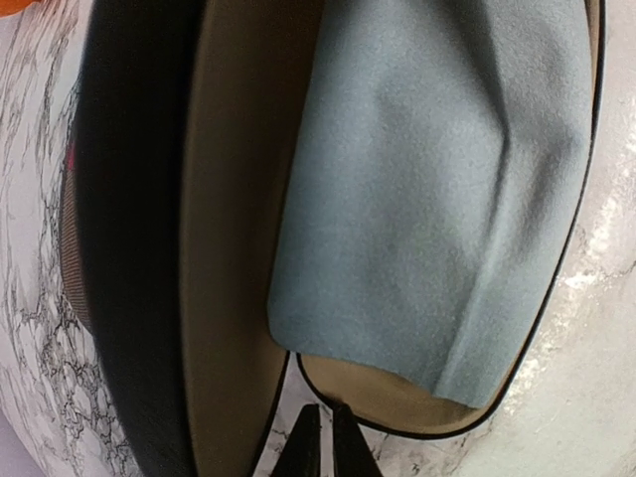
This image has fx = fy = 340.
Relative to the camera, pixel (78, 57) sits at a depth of 14.6 cm.
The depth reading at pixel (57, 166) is 15.8 cm.
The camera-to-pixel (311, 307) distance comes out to 8.9 cm.
